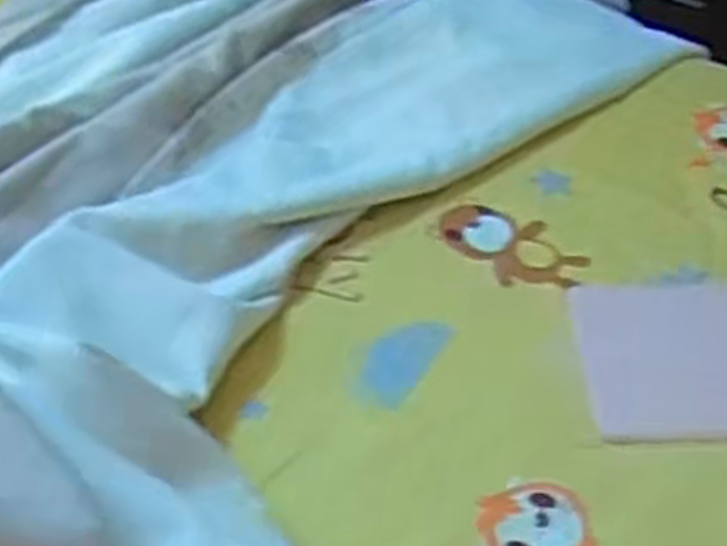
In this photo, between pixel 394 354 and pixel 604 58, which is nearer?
pixel 394 354

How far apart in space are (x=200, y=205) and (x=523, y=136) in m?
0.347

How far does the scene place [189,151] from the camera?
1.125 meters

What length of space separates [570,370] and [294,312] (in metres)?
0.242

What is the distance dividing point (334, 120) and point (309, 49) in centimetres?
9.9

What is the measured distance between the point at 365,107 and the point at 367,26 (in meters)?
0.111

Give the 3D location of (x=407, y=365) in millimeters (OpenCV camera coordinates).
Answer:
(36, 77, 974)

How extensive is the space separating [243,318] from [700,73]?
0.625 m

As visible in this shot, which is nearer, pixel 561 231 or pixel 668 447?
pixel 668 447

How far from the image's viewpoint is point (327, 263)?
106.8 cm

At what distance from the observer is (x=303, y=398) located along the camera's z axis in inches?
37.01

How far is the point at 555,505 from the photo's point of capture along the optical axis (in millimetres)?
865

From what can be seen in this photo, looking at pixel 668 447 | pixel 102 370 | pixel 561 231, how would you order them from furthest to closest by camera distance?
pixel 561 231 > pixel 668 447 > pixel 102 370

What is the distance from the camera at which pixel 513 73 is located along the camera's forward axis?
48.72 inches

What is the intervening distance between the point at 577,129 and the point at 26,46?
0.567 m

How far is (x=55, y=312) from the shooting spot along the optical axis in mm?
889

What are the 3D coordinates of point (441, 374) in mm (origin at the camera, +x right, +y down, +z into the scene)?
(65, 84, 966)

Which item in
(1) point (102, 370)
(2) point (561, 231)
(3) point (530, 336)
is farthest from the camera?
(2) point (561, 231)

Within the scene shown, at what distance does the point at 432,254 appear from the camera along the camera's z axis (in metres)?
1.077

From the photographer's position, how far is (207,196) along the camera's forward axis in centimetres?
106.4

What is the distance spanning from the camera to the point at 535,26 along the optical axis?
1277 millimetres

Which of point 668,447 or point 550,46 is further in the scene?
point 550,46

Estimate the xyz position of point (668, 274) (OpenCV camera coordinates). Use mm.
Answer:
(279, 2, 1060)
